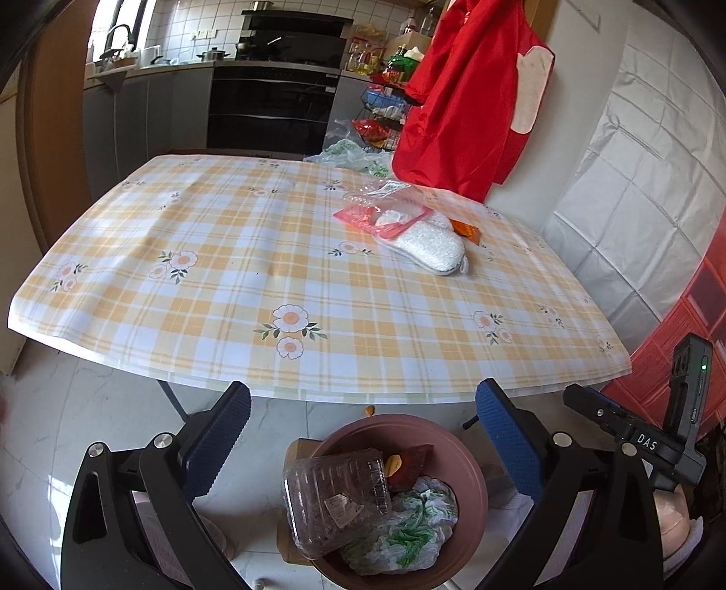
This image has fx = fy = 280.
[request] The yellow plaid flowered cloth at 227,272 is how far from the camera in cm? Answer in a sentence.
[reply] The yellow plaid flowered cloth at 227,272 lies at roughly 31.8 cm from the camera.
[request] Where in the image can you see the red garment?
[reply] 468,91
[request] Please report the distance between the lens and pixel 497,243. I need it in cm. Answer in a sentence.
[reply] From the lens, pixel 497,243 is about 60.0 cm away.
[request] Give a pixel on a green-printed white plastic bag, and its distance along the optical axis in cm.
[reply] 409,531, 28.2 cm
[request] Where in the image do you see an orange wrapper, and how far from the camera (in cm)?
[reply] 468,229, 57.3 cm
